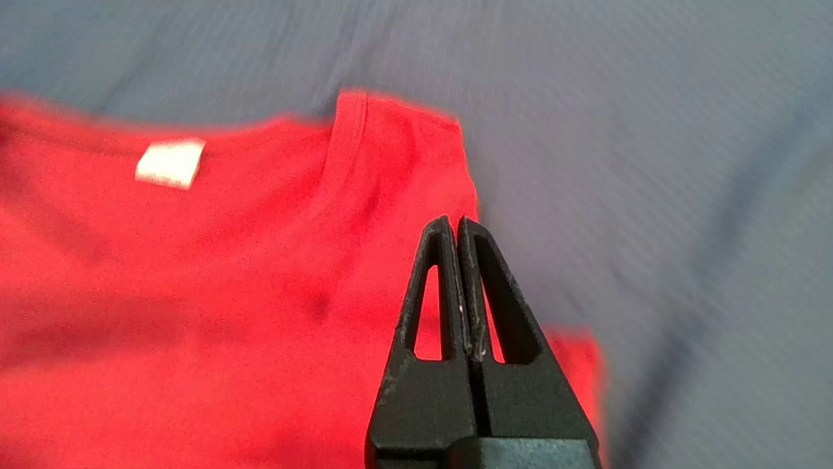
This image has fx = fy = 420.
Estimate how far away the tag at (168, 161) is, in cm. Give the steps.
Real size: about 2.8 cm
Edge pixels: (164, 185), (173, 141)
Size in the image = sqrt((173 - 164)^2 + (185 - 141)^2) = 45 px
Depth = focal length * real size / size in the image = 420 * 2.8 / 45 = 26.1 cm
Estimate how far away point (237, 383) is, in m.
0.193
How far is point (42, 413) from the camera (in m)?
0.192
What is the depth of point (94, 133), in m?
0.257
